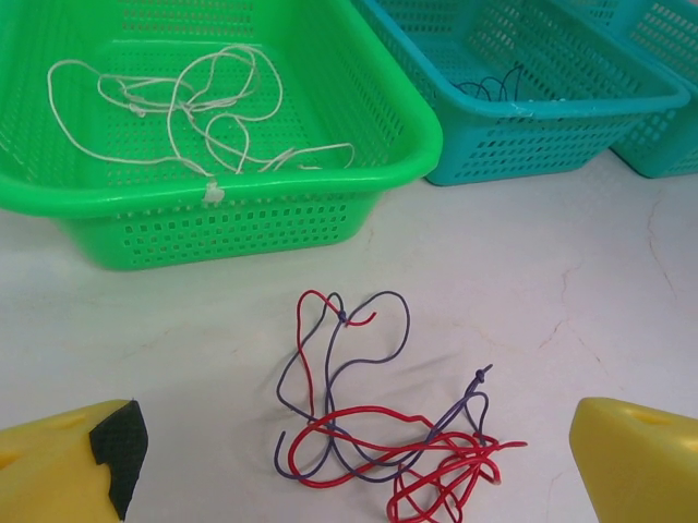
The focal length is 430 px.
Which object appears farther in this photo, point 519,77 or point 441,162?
point 519,77

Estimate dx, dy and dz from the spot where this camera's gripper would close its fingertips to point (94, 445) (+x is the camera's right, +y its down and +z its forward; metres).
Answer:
(-0.049, -0.001, -0.015)

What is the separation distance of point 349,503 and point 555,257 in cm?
26.0

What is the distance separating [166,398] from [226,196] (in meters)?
0.116

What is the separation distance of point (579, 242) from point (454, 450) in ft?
0.781

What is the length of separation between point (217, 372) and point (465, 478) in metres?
0.148

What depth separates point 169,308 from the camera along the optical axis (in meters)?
0.265

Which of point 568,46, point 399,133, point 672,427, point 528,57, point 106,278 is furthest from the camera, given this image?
point 528,57

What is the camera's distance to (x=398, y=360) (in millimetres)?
272

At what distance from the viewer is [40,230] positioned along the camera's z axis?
28.4cm

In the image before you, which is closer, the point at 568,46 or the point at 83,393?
the point at 83,393

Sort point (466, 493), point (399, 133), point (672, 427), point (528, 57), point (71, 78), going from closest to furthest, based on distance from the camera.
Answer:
point (672, 427), point (466, 493), point (399, 133), point (71, 78), point (528, 57)

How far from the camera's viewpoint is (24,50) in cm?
27.1

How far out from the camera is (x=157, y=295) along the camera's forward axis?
10.60 inches

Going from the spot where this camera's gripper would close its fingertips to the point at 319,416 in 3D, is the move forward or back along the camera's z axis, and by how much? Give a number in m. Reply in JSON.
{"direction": "forward", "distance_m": 0.146}

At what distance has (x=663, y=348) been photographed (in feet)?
1.045

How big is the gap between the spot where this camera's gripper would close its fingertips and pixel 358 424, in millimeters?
158

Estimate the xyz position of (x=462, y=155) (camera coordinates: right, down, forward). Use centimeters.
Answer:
(9.2, -8.6, 34.8)

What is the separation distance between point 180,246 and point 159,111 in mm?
181

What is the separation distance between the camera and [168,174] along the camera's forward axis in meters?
0.330

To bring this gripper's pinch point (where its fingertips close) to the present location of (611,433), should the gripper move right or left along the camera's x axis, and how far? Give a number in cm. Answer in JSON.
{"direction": "right", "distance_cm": 4.8}

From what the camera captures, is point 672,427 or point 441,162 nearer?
point 672,427

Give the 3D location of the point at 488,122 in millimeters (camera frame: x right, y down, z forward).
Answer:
(102, -102, 313)

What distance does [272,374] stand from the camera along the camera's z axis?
25.0 centimetres

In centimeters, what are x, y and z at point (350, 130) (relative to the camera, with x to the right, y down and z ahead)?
(0.1, -11.0, 35.9)

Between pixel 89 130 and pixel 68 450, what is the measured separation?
1.108 feet

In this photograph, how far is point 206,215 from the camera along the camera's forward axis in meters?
0.236
